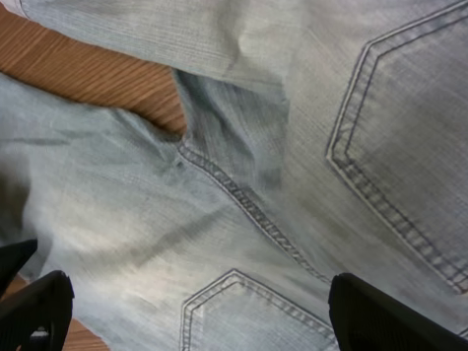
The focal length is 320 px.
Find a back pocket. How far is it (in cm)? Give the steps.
Position in the image: (423, 149)
Endpoints: (422, 20), (422, 257)
Size in the image = 257 - 20 = 237 px
Actual size: about 13.7 cm
Distance = focal length * actual size / size in the image = 320 * 13.7 / 237 = 18.5 cm
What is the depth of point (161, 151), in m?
0.27
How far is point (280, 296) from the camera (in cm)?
25.0
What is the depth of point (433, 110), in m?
0.19
